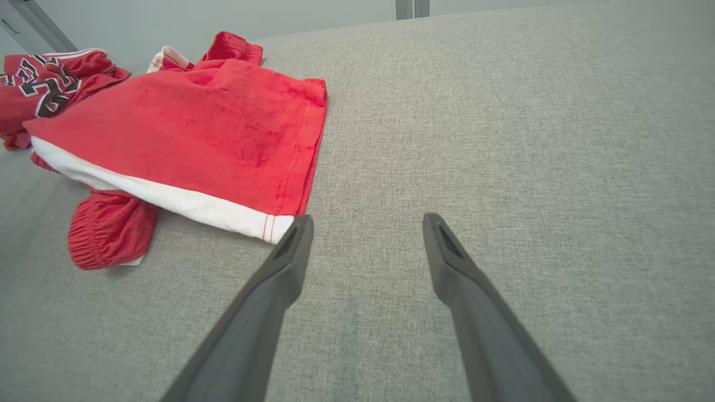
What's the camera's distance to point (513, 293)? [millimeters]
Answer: About 143 mm
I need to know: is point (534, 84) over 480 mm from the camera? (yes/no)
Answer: No
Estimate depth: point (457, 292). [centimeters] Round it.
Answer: About 8 cm
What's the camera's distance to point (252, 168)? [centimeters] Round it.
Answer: About 21 cm
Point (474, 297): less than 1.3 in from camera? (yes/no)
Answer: No
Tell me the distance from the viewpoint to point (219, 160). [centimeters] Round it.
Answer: About 19 cm
